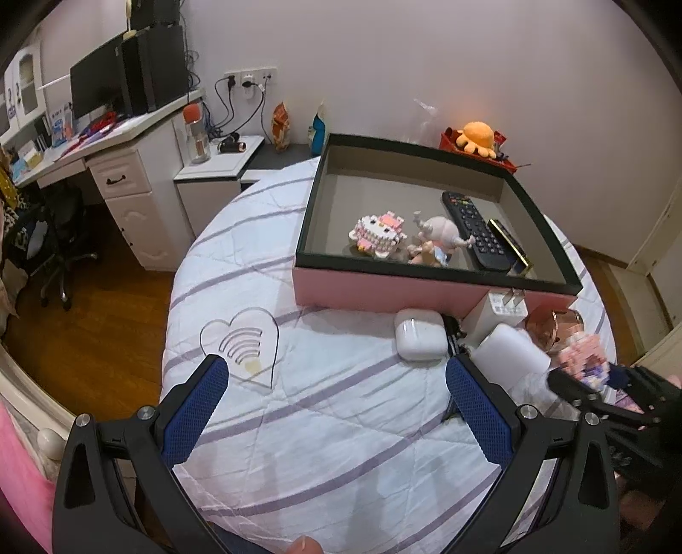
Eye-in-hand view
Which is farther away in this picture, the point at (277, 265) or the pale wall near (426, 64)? the pale wall near (426, 64)
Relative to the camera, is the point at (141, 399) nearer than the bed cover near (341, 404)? no
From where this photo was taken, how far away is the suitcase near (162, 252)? I can't spot any suitcase.
